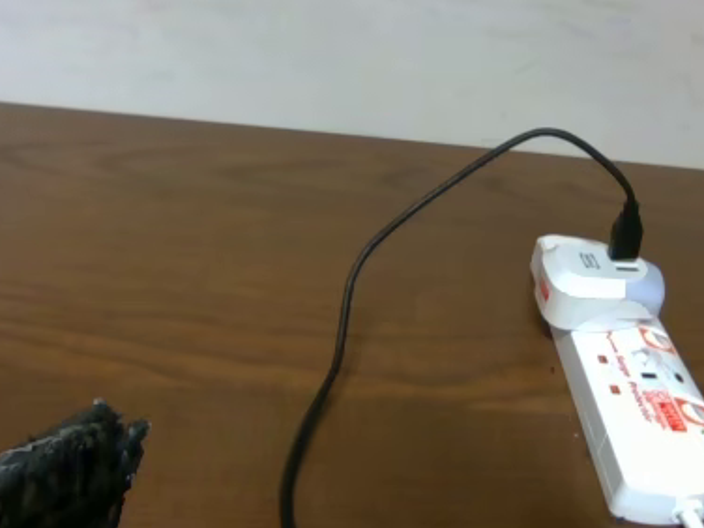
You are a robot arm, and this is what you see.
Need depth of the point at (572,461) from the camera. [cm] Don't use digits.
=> thirty centimetres
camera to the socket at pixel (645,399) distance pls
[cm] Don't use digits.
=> twenty-nine centimetres
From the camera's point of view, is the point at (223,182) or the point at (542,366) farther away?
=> the point at (223,182)
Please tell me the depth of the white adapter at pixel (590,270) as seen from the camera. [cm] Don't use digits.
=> thirty-three centimetres
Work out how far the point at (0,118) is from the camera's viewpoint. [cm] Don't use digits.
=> sixty centimetres
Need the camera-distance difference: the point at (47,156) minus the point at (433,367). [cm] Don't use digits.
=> nineteen centimetres
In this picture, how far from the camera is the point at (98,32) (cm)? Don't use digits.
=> fifty-eight centimetres
